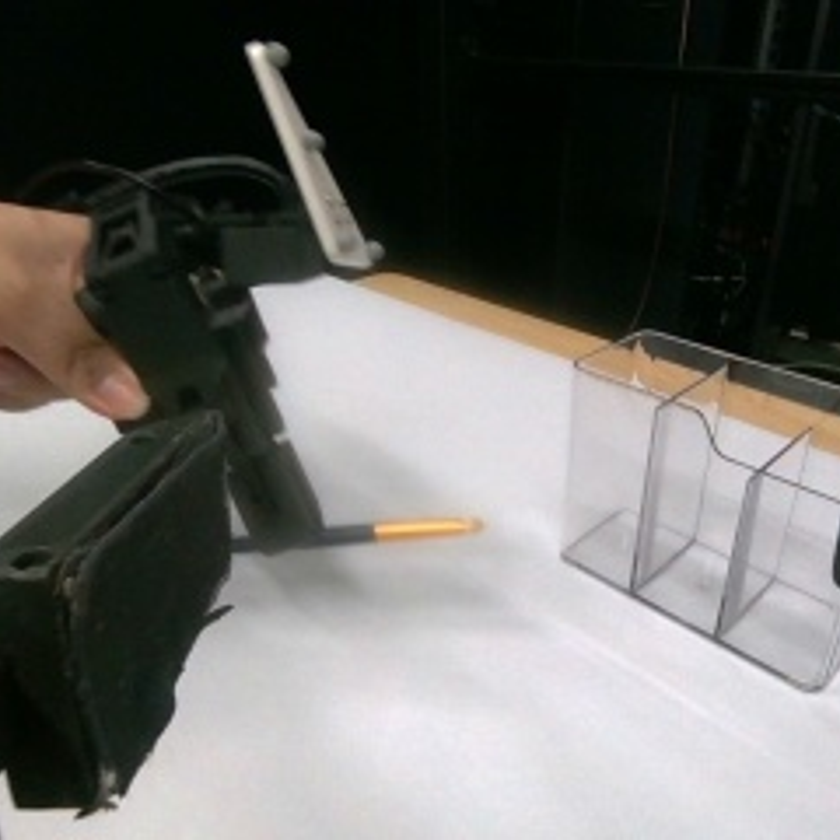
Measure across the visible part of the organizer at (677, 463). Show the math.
Real size: about 11.5 cm
Edge pixels: (679, 621), (763, 365)
Size in pixels = sqrt((763 - 679)^2 + (621 - 365)^2) = 269 px
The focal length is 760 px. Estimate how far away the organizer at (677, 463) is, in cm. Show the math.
Distance from the camera = focal length * real size / size in pixels = 760 * 11.5 / 269 = 32.5 cm
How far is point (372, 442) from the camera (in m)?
0.471
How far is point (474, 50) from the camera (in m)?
1.486
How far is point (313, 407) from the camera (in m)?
0.511
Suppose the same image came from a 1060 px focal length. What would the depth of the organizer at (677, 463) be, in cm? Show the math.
Distance from the camera = focal length * real size / size in pixels = 1060 * 11.5 / 269 = 45.3 cm
